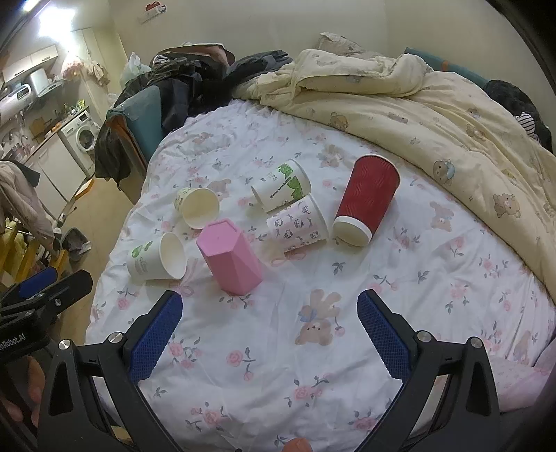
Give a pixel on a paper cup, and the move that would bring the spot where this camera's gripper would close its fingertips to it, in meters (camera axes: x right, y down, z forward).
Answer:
(156, 259), offset (-0.155, 0.002, 0.132)

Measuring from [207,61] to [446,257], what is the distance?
1.326 m

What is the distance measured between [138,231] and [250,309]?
265 millimetres

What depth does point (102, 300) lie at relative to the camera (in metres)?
0.261

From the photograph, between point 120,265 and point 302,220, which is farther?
point 120,265

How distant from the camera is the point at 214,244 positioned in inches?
8.83

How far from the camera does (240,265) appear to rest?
23.9 centimetres

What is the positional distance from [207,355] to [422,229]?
36.1 cm

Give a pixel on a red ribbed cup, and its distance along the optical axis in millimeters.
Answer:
[368,198], 277 millimeters

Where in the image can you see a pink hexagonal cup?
(230, 259)

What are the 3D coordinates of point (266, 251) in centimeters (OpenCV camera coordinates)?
(-0.5, 3.0, 31.8)

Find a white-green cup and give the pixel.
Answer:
(281, 185)

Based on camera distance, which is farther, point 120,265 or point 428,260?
point 120,265

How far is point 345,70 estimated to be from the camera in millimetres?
415

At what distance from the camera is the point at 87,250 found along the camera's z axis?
111.6 centimetres

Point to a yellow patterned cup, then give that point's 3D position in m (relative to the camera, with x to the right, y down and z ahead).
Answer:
(197,206), at (-0.120, -0.041, 0.343)

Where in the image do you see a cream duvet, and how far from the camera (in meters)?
(434, 115), 0.391 meters

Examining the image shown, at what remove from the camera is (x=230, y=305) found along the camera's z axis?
10.70 inches

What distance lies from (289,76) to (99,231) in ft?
5.148

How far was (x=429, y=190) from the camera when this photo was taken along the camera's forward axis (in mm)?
317

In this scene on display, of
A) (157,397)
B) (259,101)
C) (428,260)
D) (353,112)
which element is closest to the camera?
(157,397)

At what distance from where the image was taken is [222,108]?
2.478ft

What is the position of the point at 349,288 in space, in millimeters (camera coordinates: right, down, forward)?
(104, 74, 258)
